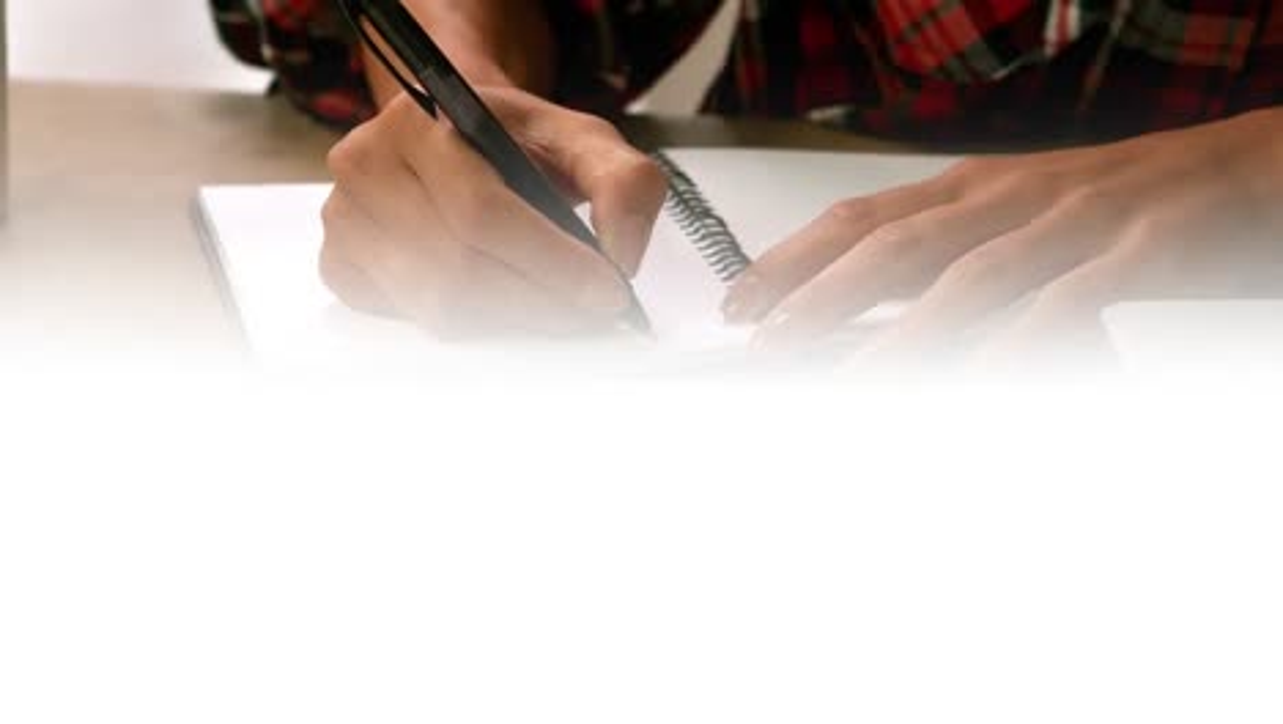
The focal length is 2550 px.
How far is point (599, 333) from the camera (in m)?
0.701
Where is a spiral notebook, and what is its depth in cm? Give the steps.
Position in the image: (664, 286)
Opposite edges: (226, 286), (949, 160)
Size in pixels = √((949 − 226)² + (286 − 160)²) = 734 px
Real size ≈ 22.0 cm
Depth = focal length × real size / size in pixels = 2550 × 22.0 / 734 = 76.4 cm
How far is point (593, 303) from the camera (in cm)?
68.4
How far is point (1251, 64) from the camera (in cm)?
99.7
